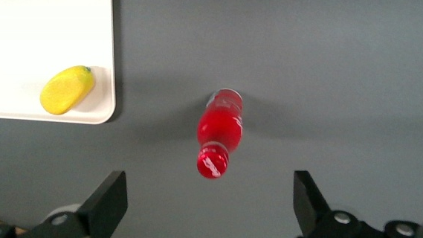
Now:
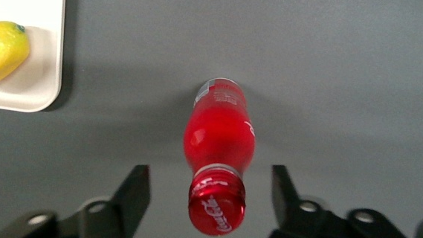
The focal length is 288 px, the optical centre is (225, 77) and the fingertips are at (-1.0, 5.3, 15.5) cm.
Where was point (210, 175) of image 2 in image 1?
[207, 147]
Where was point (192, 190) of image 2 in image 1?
[199, 156]
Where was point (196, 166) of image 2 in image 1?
[202, 143]
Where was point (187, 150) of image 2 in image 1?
[198, 135]
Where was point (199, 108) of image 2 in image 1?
[207, 110]
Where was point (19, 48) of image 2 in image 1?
[88, 82]
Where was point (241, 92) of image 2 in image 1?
[239, 98]
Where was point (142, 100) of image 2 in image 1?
[170, 109]
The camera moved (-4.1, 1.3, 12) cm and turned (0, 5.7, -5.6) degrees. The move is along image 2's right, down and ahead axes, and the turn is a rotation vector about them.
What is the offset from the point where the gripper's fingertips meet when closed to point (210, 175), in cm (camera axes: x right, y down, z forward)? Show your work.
In image 1: (207, 147)
Lens distortion: small
Without the rotation = (207, 147) rotated by (0, -5.7, 5.6) degrees = (171, 144)
Shift in x = 171 - 210 = -39 px
Pixels from centre = 171 - 225 = -54 px
Depth = (focal length * move right - pixels from centre * move ahead) / shift = (288 * (-4.1) - (-54) * 12) / (-39) = (-1180.8 - (-648)) / (-39) = -532.8 / (-39) = 13.7 cm
Right of the camera = (x - centre x) * depth / focal length = (210 - 225) * 13.7 / 288 = -0.7 cm
Down from the camera = (y - centre y) * depth / focal length = (175 - 77) * 13.7 / 288 = 4.7 cm
From the fingertips = (right, down, depth) - fingertips = (-0.7, 4.7, 13.7) - (-1.0, 5.3, 15.5) = (0.3, -0.6, -1.8) cm
If I closed now, would that point be between the fingertips? yes
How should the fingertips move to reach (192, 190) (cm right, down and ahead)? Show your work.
In image 1: (199, 156)
Lens distortion: small
Without the rotation = (199, 156) rotated by (0, -5.7, 5.6) degrees = (162, 153)
Shift in y = 153 - 190 = -37 px
Pixels from centre = 153 - 77 = 76 px
Depth = (focal length * move down - pixels from centre * move ahead) / shift = (288 * 1.3 - 76 * 12) / (-37) = (374.4 - 912) / (-37) = -537.6 / (-37) = 14.5 cm
Right of the camera = (x - centre x) * depth / focal length = (192 - 225) * 14.5 / 288 = -1.7 cm
Down from the camera = (y - centre y) * depth / focal length = (190 - 77) * 14.5 / 288 = 5.7 cm
From the fingertips = (right, down, depth) - fingertips = (-1.7, 5.7, 14.5) - (-1.0, 5.3, 15.5) = (-0.7, 0.4, -1.0) cm
If I closed now, would that point be between the fingertips? yes
